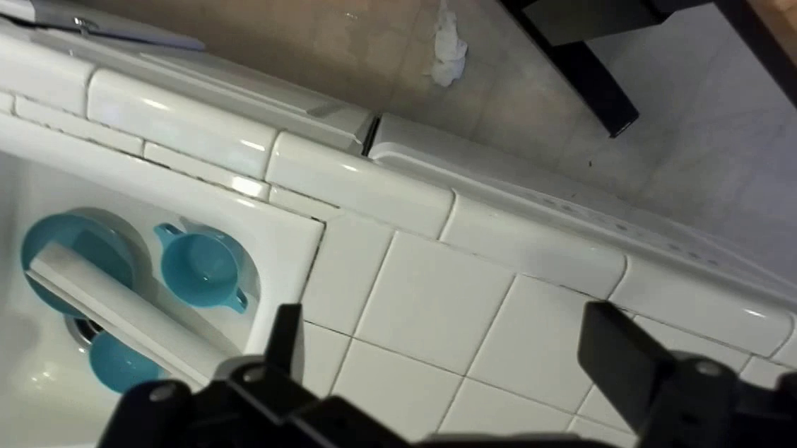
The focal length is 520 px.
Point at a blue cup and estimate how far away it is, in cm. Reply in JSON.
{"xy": [201, 253], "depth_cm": 65.7}
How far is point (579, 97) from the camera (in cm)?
127.8
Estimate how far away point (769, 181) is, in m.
1.285
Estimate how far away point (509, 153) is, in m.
1.338
